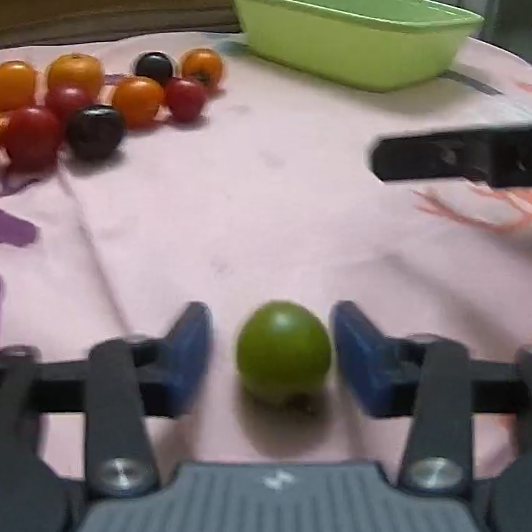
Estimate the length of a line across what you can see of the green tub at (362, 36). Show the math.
Actual size: about 18.0 cm
Opposite edges: (235, 9), (454, 57)
Size in the image = sqrt((454 - 235)^2 + (57 - 9)^2) = 224 px
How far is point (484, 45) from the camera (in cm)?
52.2
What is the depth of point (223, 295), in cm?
18.5
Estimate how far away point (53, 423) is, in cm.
13.0
